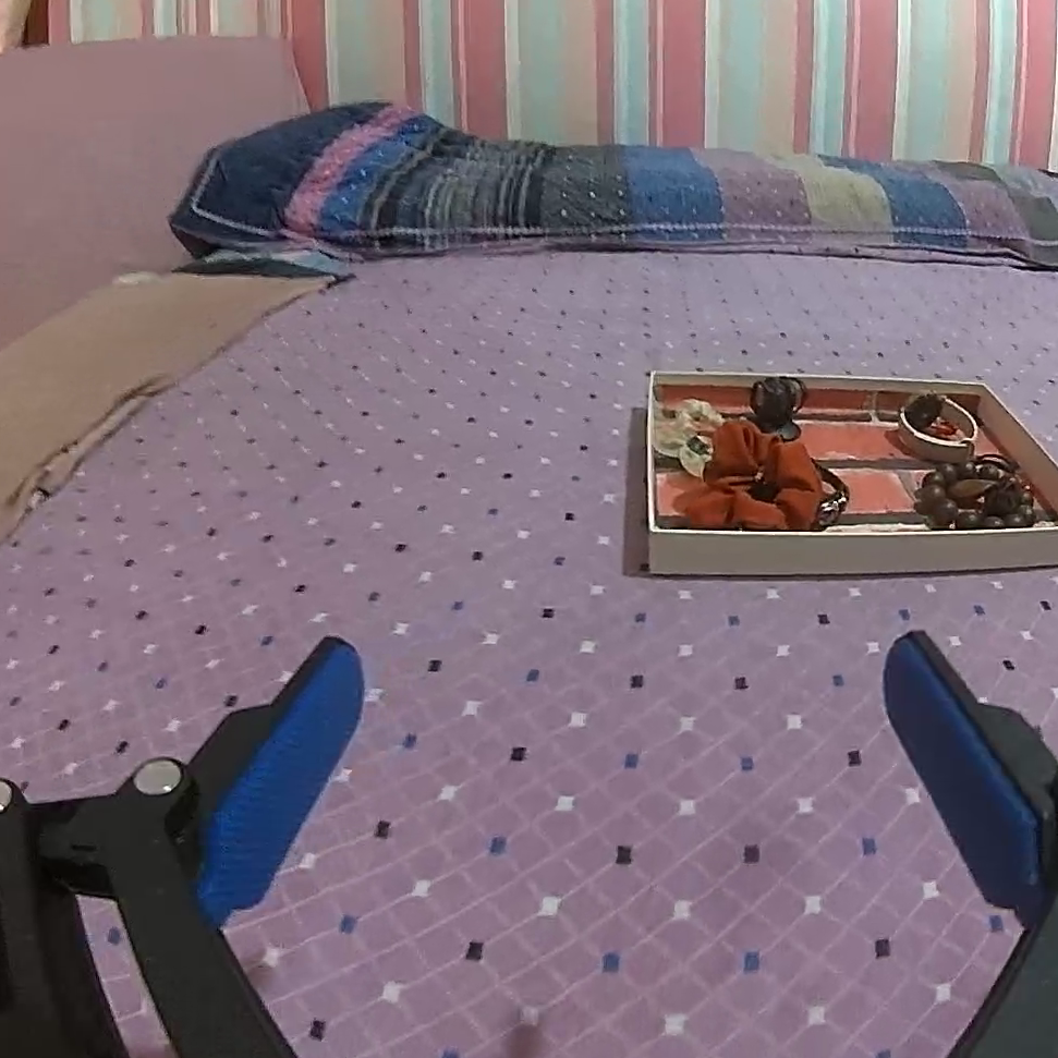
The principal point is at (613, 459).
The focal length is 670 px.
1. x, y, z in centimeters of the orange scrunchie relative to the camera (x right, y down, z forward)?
(8.7, 1.1, 44.8)
